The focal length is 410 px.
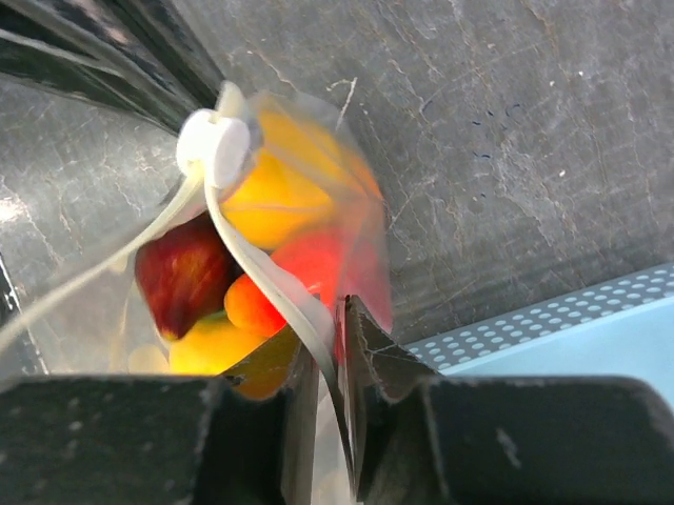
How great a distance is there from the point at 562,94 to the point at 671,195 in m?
0.13

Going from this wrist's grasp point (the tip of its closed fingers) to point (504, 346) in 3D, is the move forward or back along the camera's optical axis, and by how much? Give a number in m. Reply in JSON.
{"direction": "forward", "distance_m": 0.135}

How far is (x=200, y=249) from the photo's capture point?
0.20 metres

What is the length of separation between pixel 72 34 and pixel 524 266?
34.5cm

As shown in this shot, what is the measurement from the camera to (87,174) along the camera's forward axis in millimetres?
339

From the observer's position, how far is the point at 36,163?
1.109 ft

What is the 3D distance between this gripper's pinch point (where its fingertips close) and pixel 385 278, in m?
0.20

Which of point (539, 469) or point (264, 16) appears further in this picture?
point (264, 16)

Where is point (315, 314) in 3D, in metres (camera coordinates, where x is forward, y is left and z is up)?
(0.121, 0.006, -0.018)

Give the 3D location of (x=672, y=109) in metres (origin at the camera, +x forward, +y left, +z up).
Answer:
(0.329, -0.271, 0.117)

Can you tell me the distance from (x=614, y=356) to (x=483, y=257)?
0.15 meters

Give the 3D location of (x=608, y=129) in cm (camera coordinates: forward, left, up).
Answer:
(33.2, -22.1, 10.1)

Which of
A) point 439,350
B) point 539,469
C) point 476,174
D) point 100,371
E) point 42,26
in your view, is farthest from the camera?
point 100,371

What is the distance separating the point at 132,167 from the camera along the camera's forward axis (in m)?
0.34

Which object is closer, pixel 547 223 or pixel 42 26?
pixel 42 26

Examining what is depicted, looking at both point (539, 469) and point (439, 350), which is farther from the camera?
point (439, 350)

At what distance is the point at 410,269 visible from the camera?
34.9 centimetres

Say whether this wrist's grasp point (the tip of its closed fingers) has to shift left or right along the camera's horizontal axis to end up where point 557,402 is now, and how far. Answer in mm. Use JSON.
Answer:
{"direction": "right", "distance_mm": 20}

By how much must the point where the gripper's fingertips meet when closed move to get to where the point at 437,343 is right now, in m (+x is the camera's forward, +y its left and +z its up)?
(0.184, -0.084, -0.056)

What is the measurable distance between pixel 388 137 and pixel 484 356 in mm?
183

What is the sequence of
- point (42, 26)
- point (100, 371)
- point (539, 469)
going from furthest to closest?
point (100, 371)
point (42, 26)
point (539, 469)

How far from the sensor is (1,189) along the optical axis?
0.34 meters

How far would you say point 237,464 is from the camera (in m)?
0.04

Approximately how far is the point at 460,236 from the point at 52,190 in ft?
1.13

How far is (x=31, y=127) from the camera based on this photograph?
0.33 m

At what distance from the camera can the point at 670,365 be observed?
35.7cm

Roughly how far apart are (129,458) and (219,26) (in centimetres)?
35.9
